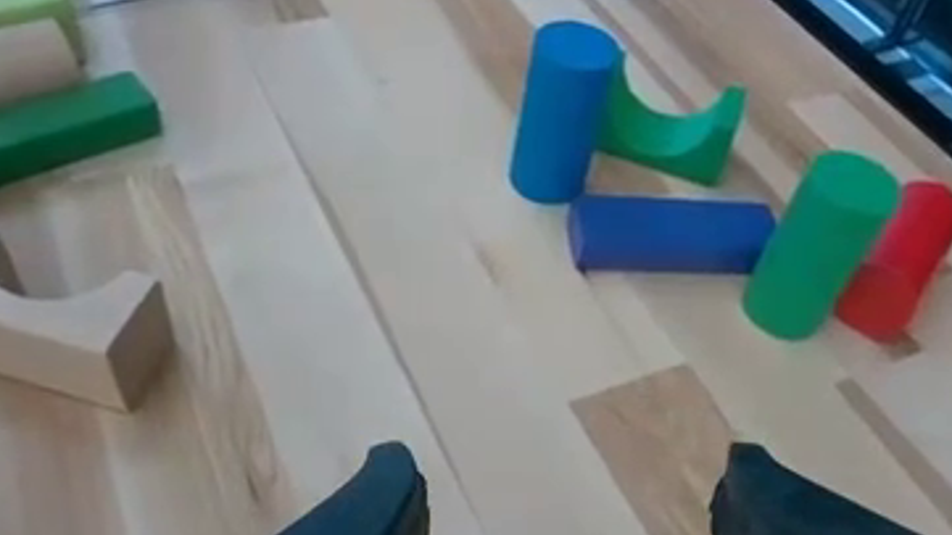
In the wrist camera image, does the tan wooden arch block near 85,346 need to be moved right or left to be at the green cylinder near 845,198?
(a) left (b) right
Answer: b
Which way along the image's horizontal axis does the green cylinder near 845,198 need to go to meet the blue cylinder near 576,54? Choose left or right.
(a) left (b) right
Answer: a
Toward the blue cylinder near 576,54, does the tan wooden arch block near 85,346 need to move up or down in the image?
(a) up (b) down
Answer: a
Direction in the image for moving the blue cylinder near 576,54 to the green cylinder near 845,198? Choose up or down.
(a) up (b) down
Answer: b
